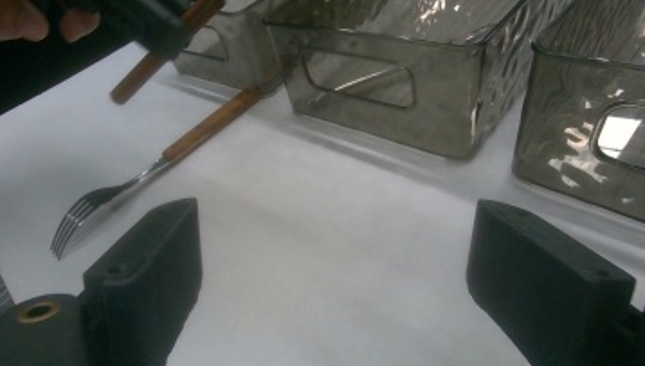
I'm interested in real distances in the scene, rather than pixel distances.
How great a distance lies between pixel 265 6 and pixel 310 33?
83 mm

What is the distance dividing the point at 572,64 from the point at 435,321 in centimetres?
12.3

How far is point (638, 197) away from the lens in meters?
0.184

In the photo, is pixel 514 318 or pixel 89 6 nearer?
pixel 514 318

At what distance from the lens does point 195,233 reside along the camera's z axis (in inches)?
3.59

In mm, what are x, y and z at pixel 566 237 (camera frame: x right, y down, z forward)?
(49, 11, 81)

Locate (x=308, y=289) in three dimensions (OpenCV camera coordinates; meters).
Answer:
(-0.007, 0.056, 0.203)

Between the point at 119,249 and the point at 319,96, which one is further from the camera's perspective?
the point at 319,96

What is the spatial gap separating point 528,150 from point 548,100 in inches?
1.31

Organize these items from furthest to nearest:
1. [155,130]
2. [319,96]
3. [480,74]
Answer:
[155,130] > [319,96] > [480,74]

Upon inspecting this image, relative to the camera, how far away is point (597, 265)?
7.1cm

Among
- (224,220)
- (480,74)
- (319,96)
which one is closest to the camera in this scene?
(480,74)

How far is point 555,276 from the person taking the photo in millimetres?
74

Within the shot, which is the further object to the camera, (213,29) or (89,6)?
(213,29)

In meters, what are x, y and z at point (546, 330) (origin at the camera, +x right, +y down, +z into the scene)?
(0.043, 0.029, 0.077)

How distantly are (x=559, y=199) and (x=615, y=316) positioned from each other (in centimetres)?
16.4

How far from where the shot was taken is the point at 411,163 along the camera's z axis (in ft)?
0.834

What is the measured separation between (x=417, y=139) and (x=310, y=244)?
0.095 meters

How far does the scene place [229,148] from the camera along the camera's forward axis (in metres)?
0.305

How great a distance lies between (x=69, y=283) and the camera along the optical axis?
0.237 meters

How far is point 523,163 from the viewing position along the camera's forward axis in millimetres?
218

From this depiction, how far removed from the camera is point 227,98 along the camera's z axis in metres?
0.361

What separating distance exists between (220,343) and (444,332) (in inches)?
4.21
